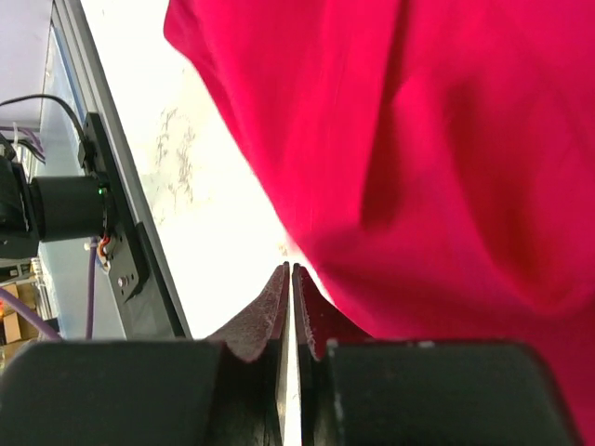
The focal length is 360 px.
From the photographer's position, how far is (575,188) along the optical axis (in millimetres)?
94

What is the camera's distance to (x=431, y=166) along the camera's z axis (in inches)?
4.67

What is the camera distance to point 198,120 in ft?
0.79

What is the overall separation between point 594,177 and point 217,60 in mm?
160

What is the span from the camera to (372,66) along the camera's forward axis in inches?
5.15

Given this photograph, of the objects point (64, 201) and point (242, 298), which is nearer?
point (242, 298)

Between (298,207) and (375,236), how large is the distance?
0.130ft

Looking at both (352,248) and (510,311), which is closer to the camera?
(510,311)

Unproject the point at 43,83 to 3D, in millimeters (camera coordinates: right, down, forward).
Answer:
(-402, -224, 572)

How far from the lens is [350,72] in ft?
0.45

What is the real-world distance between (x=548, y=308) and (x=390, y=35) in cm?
9.9

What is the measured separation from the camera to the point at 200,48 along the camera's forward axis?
20.0 cm

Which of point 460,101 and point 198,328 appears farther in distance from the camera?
point 198,328

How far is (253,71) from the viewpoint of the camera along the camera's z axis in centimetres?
16.3

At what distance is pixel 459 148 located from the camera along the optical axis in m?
0.11

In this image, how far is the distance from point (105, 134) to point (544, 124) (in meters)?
0.39

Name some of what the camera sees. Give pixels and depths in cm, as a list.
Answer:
- rail fittings [112,251]: 37.0 cm
- crimson hem [418,186]: 12.4 cm

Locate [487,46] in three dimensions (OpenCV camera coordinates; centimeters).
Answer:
(5.6, -5.2, 10.5)
